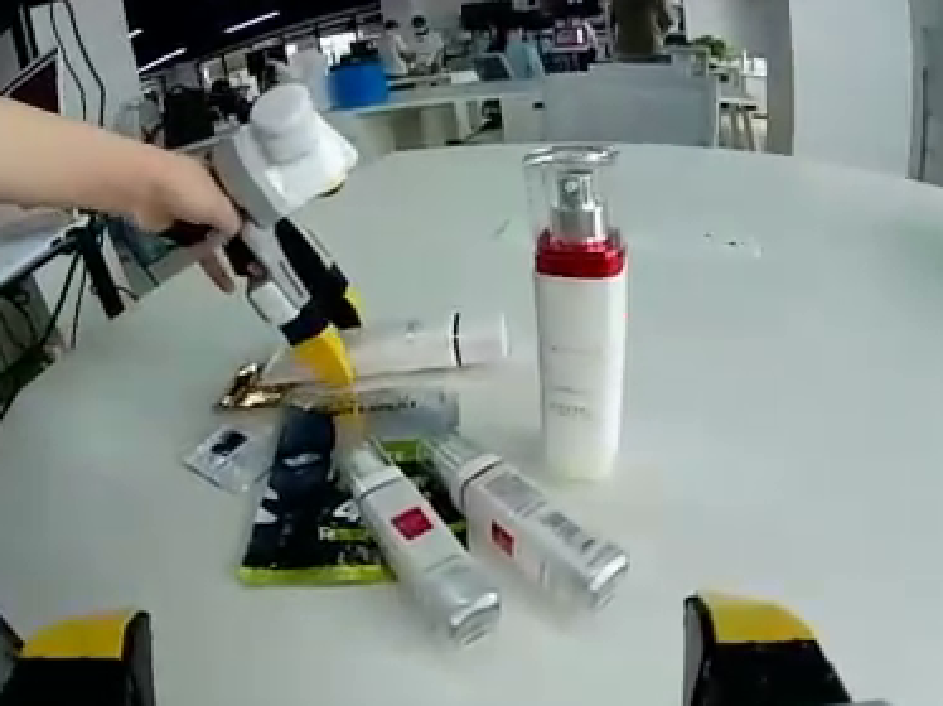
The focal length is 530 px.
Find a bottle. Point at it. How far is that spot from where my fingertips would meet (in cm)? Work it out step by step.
Where the fingertips would meet: at (461, 593), depth ≈ 12.8 cm
Bottle: at (581, 258), depth ≈ 20.3 cm
Ahead = object depth - fingertip depth = 20.3 - 12.8 = 7.5 cm
Right of the fingertips ≈ 5.4 cm
Down from the fingertips ≈ -10.3 cm
Distance = √(ahead² + right² + down²) = √(7.5² + 5.4² + (-10.3)²) = 13.8 cm
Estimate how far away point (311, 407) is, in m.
0.37
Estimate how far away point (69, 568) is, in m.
0.27
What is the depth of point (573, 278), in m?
0.21
